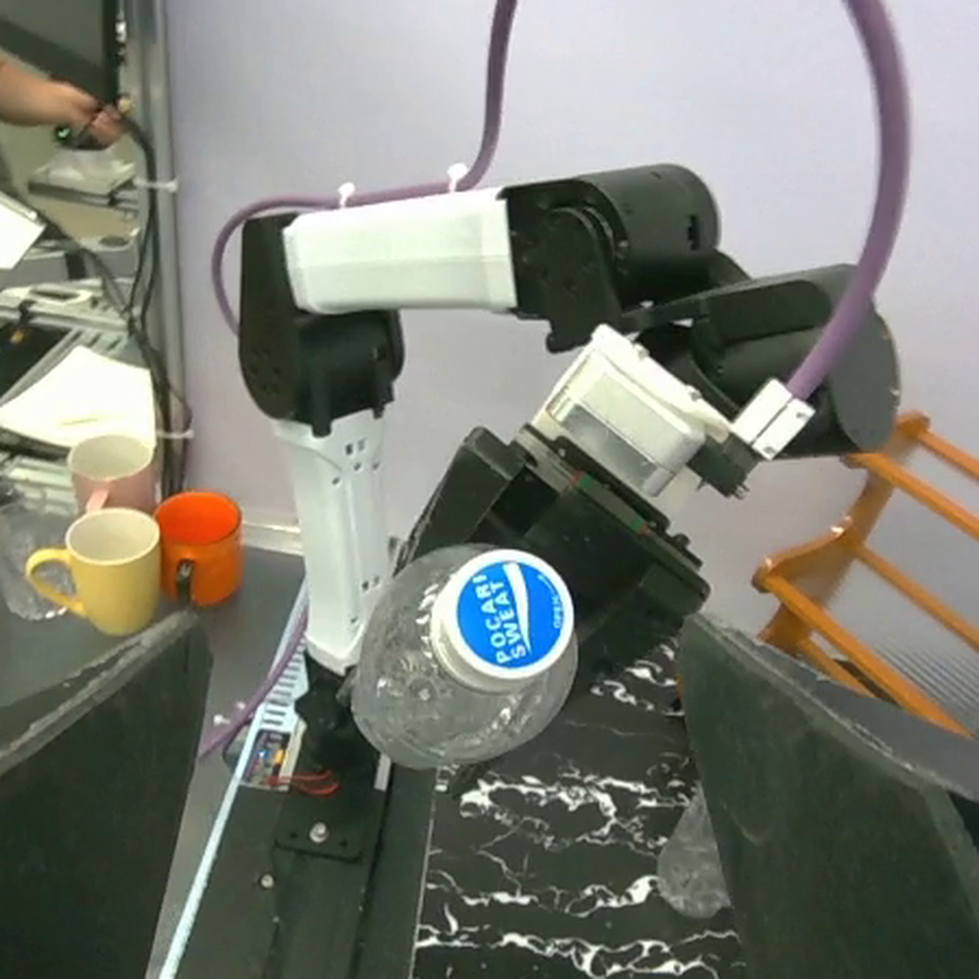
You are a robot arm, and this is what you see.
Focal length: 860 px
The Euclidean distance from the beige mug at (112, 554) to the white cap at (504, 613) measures 69.8 cm.
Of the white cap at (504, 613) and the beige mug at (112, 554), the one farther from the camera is the beige mug.
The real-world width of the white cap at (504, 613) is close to 3.2 cm.
